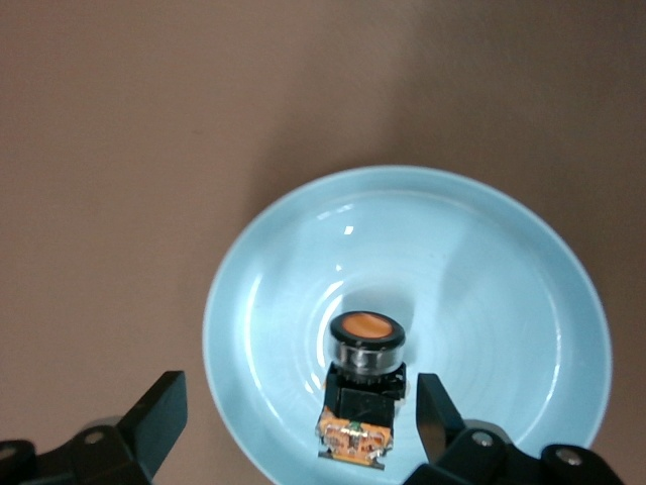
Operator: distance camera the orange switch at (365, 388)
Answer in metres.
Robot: 0.175m
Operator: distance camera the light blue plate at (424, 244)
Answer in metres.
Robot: 0.181m
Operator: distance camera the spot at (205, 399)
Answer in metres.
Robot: 0.230m
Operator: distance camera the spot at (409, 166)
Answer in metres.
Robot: 0.183m
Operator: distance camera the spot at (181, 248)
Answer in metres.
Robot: 0.213m
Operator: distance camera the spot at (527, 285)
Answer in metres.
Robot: 0.173m
